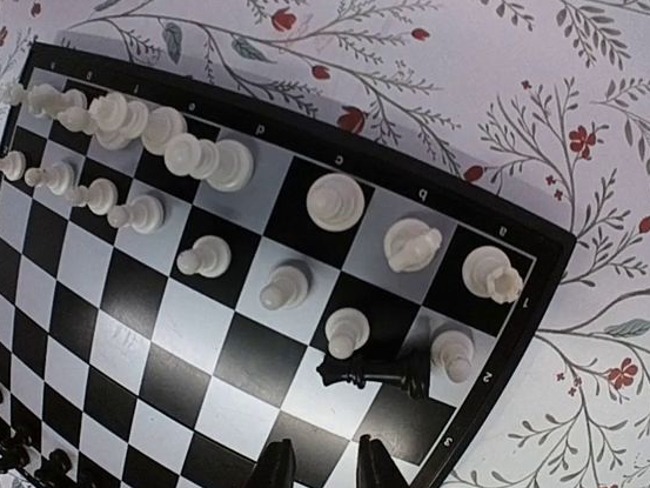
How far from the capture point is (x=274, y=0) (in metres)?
0.155

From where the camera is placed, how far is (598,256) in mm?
141

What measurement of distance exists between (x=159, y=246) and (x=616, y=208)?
0.191m

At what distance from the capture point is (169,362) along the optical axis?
159 millimetres

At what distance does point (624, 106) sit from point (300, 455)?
0.205 meters

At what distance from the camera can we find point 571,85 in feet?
0.449

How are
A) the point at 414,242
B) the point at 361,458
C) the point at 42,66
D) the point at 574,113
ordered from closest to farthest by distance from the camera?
the point at 361,458
the point at 414,242
the point at 574,113
the point at 42,66

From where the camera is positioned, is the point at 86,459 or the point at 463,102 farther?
the point at 86,459

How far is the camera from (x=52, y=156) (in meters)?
0.162

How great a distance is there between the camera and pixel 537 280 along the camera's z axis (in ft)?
0.432

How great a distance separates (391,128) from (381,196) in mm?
33

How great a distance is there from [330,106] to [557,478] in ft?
0.667

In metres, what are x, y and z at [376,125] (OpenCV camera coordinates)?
(0.020, -0.047, 0.153)

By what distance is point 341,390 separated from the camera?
0.484ft

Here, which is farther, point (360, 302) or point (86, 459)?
point (86, 459)

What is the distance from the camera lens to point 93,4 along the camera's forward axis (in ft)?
0.559

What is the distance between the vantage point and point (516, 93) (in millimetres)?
142

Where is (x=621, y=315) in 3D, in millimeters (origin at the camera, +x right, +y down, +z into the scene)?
(130, 31, 141)

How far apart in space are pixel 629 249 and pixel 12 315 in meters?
0.313

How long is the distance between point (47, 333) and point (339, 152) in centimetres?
17.3

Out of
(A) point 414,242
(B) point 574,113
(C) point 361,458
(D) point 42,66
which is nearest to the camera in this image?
(C) point 361,458

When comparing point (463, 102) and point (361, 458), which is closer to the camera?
point (361, 458)

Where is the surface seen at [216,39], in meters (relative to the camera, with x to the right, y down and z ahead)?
(-0.048, -0.092, 0.161)
